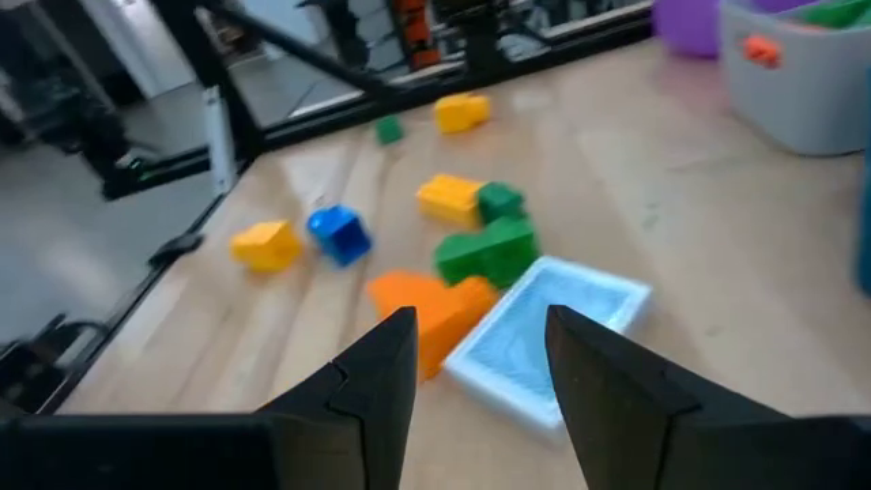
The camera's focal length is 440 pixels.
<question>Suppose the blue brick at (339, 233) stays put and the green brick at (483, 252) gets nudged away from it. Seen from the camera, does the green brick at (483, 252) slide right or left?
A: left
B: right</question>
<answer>B</answer>
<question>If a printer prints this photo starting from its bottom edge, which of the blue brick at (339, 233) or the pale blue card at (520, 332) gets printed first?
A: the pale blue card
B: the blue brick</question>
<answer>A</answer>
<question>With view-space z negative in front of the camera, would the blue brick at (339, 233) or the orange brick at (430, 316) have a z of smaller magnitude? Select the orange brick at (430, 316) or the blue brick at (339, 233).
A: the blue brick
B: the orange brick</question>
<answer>B</answer>
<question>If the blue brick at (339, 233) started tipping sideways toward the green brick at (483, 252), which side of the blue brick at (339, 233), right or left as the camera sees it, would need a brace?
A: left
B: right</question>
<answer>B</answer>
